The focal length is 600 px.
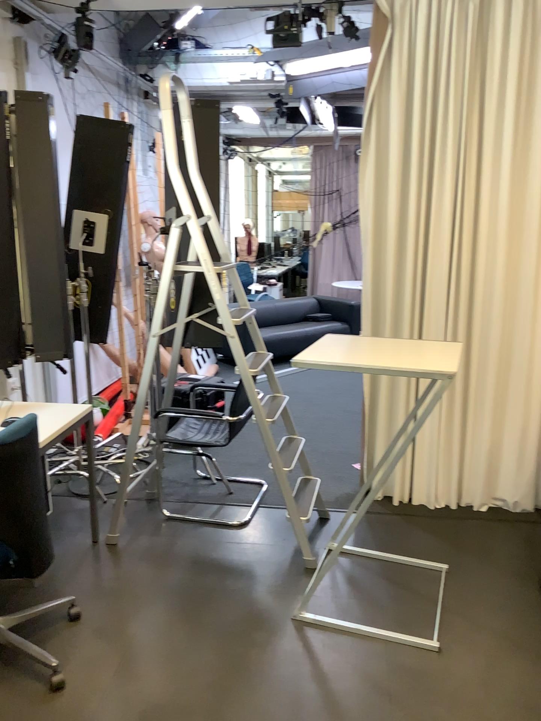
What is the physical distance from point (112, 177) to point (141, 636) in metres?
2.48

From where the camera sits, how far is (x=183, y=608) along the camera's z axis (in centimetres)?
253

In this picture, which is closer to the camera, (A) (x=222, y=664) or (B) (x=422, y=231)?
(A) (x=222, y=664)

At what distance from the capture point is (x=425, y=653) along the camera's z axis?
2.27 m

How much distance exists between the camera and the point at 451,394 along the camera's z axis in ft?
10.8

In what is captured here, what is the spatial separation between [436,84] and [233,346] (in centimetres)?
165

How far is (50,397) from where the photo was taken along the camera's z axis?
3195 mm

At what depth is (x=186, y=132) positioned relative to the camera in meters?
2.91

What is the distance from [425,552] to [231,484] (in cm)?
129

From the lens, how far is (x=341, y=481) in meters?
3.89

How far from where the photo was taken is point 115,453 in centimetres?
392

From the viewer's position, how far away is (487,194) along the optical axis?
3.06 meters

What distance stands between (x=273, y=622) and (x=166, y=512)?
1110 mm

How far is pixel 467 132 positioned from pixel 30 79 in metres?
2.66

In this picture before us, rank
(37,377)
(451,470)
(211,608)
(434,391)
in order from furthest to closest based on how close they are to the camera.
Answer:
1. (451,470)
2. (37,377)
3. (211,608)
4. (434,391)

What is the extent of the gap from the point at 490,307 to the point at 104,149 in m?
2.36

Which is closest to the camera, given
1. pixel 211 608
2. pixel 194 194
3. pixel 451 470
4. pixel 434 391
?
pixel 434 391

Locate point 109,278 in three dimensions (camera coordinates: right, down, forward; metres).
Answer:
(-0.96, -0.44, 3.61)

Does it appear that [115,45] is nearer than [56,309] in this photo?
No

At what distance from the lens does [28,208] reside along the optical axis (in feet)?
9.90

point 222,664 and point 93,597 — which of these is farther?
point 93,597

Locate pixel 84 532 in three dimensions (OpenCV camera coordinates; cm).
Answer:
(-97, 94, 314)

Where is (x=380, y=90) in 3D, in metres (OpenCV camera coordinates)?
(0.56, -1.32, 3.02)
